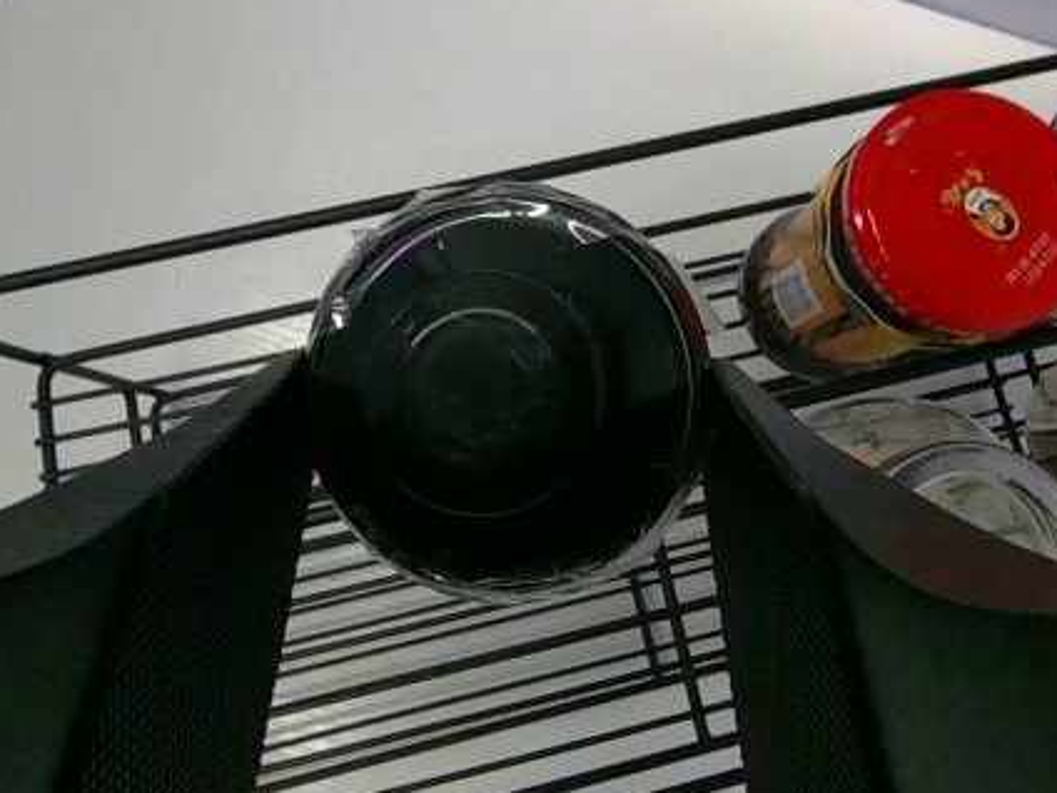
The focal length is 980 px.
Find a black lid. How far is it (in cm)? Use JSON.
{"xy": [507, 392], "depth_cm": 13.1}
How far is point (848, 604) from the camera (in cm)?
7.3
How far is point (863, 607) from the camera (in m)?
0.070
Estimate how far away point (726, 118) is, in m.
0.544
